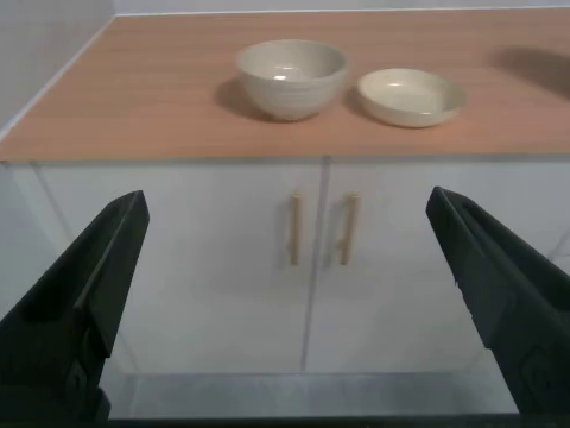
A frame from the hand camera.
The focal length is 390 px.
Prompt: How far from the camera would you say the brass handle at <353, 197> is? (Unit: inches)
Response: 20.9 inches.

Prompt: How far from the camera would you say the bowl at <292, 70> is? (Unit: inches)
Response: 21.5 inches.

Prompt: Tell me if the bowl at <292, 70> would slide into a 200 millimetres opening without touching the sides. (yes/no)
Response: Yes.

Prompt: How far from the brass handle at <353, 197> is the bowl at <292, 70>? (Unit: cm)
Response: 19.9 centimetres.

